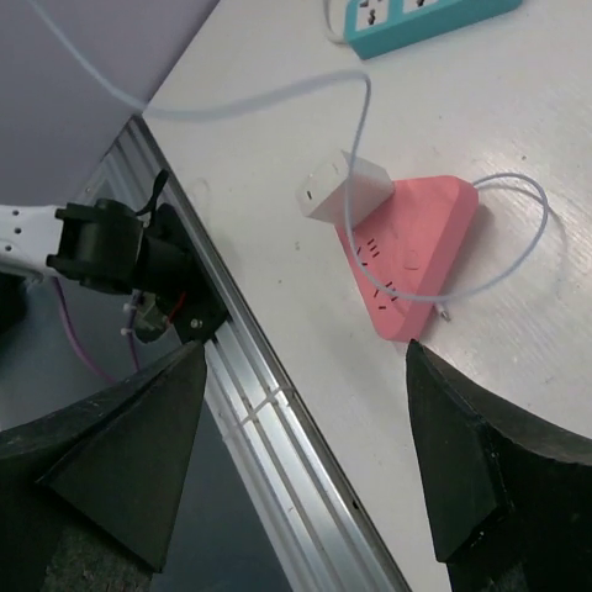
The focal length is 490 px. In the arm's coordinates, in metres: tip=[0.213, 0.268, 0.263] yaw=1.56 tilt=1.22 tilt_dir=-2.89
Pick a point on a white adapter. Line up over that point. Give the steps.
White adapter: at (337, 188)
Going straight down, the gripper lands at: (520, 393)
Offset right in the picture ≈ -0.092 m
Offset up in the picture ≈ 0.148 m
Picture right, in the arm's axes = (cos(yaw), sin(yaw)) = (cos(1.56), sin(1.56)) = (0.011, 1.000)
Picture up, in the arm's axes = (-sin(yaw), cos(yaw)) = (-1.000, 0.011)
Move = offset right × picture right + offset up × picture up = -0.092 × (0.011, 1.000) + 0.148 × (-1.000, 0.011) = (-0.149, -0.090) m
New position = tip + move = (0.213, 0.268) + (-0.149, -0.090) = (0.064, 0.178) m
Length of the move = √((-0.149)² + (-0.090)²) = 0.174 m
Already lined up (within 0.02 m)? 0.174 ≥ 0.02, so no
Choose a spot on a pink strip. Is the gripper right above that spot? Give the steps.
Pink strip: at (410, 253)
Going straight down, the gripper lands at: (520, 393)
Offset right in the picture ≈ -0.061 m
Offset up in the picture ≈ 0.106 m
Picture right, in the arm's axes = (cos(yaw), sin(yaw)) = (cos(1.56), sin(1.56)) = (0.011, 1.000)
Picture up, in the arm's axes = (-sin(yaw), cos(yaw)) = (-1.000, 0.011)
Move = offset right × picture right + offset up × picture up = -0.061 × (0.011, 1.000) + 0.106 × (-1.000, 0.011) = (-0.107, -0.060) m
New position = tip + move = (0.213, 0.268) + (-0.107, -0.060) = (0.106, 0.208) m
Length of the move = √((-0.107)² + (-0.060)²) = 0.123 m
Lined up (within 0.02 m)? 0.123 ≥ 0.02, so no
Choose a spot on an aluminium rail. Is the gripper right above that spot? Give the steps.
Aluminium rail: at (274, 419)
Going straight down, the gripper lands at: (520, 393)
Offset right in the picture ≈ -0.230 m
Offset up in the picture ≈ -0.018 m
Picture right, in the arm's axes = (cos(yaw), sin(yaw)) = (cos(1.56), sin(1.56)) = (0.011, 1.000)
Picture up, in the arm's axes = (-sin(yaw), cos(yaw)) = (-1.000, 0.011)
Move = offset right × picture right + offset up × picture up = -0.230 × (0.011, 1.000) + (-0.018) × (-1.000, 0.011) = (0.015, -0.230) m
New position = tip + move = (0.213, 0.268) + (0.015, -0.230) = (0.228, 0.038) m
Length of the move = √(0.015² + (-0.230)²) = 0.230 m
Lined up (within 0.02 m)? 0.230 ≥ 0.02, so no
